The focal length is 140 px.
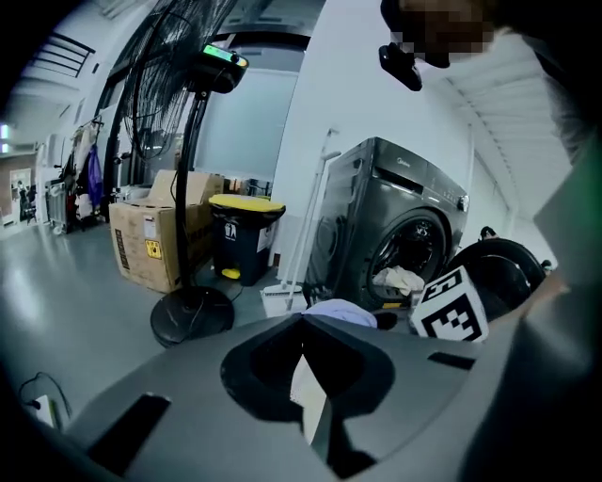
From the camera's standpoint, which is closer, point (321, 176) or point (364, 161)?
point (364, 161)

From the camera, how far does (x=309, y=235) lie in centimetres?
96.1

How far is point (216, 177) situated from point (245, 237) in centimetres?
59.6

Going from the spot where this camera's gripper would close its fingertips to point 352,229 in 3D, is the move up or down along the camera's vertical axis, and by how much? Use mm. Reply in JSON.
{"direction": "up", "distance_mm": 97}

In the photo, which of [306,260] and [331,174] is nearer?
[331,174]

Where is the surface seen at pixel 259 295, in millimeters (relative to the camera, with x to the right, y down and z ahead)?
(-261, 329, 859)

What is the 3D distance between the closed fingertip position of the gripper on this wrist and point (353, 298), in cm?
44.3

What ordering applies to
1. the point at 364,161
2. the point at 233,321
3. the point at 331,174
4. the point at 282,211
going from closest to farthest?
the point at 364,161 < the point at 233,321 < the point at 331,174 < the point at 282,211

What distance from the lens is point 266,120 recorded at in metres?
1.105

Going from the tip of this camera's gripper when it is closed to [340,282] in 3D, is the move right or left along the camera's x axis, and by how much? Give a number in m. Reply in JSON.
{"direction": "right", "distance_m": 0.129}

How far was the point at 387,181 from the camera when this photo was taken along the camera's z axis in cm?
34.9

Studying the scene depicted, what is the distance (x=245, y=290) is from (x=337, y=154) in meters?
0.898

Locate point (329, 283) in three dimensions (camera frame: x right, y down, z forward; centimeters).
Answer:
(11.3, 15.4, 52.6)

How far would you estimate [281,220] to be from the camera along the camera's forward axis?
1.091 m

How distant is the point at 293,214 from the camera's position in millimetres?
1083

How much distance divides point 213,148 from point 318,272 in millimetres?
1549

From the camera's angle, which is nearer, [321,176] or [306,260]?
[321,176]

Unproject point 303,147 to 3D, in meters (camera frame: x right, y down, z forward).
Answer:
(0.024, -0.717, 0.937)

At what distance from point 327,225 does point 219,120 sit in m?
1.559

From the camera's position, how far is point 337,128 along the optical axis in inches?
35.60

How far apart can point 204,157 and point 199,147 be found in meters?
0.136

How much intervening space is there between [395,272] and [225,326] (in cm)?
82.8

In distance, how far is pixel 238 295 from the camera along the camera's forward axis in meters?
0.808

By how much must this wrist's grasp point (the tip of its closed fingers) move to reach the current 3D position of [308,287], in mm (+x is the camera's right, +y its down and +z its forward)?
(46, 214, 730)

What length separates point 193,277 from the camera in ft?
2.714

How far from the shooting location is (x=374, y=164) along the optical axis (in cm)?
33.6

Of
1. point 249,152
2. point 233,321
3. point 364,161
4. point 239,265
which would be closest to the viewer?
point 364,161
